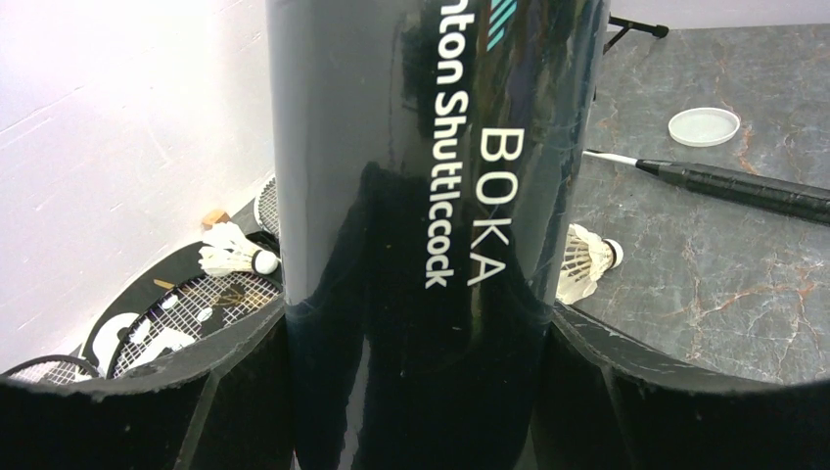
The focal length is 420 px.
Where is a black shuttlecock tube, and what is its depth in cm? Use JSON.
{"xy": [421, 196], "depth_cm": 7.2}
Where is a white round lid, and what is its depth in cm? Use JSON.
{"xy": [704, 126], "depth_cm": 46.4}
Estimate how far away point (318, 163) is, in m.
0.075
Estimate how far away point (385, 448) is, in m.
0.092
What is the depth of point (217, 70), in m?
0.613
